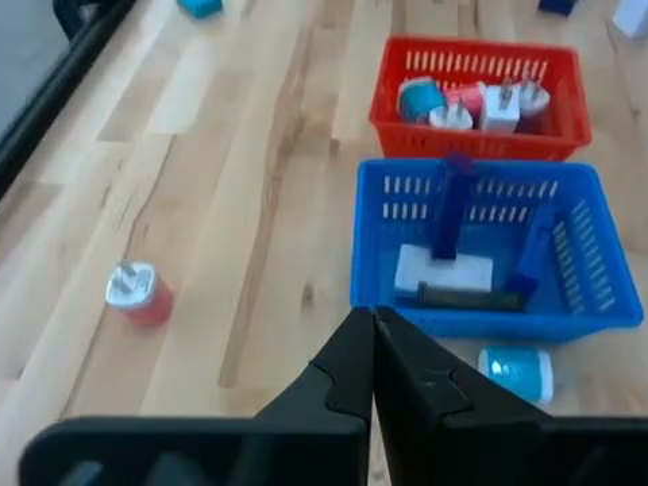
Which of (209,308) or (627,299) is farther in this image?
(209,308)

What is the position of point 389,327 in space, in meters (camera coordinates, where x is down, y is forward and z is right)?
(0.017, 0.090, 0.014)

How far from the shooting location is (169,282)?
319 millimetres

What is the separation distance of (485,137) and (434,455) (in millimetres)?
277

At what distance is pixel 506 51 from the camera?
1.158 ft

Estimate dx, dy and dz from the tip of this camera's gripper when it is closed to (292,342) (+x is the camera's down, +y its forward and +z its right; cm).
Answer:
(4.5, 17.9, -3.3)

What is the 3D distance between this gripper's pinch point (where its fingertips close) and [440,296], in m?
0.165

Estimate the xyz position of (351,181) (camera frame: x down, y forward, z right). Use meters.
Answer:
(-0.050, 0.359, 0.023)

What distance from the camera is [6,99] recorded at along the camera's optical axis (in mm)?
1769

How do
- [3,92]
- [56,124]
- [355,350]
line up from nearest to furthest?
[355,350] → [56,124] → [3,92]

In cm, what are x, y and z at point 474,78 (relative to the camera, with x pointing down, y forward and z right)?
(-14.1, 37.4, 13.0)

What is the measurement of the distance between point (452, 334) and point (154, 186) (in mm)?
266

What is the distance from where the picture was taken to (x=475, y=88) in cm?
35.7

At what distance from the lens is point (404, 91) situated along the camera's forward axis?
367 millimetres

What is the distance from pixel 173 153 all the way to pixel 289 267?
0.535 feet

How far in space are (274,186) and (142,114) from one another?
0.548 ft

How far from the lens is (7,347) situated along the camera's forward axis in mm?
300

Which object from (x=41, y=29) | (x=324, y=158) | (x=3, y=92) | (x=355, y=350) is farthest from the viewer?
(x=41, y=29)

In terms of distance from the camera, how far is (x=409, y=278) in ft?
0.934

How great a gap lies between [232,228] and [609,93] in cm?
36.1

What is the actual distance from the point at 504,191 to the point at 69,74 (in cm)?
43.2

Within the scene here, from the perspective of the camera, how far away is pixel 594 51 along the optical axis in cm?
42.9

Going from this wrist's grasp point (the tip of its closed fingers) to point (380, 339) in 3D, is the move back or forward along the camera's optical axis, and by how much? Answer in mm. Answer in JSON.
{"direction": "back", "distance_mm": 22}

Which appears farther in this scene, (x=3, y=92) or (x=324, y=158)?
(x=3, y=92)

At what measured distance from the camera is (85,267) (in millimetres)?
331

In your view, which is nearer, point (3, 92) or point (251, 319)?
point (251, 319)

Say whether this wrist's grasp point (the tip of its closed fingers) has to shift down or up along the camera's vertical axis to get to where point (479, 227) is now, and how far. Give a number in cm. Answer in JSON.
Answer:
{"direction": "up", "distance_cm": 3.1}
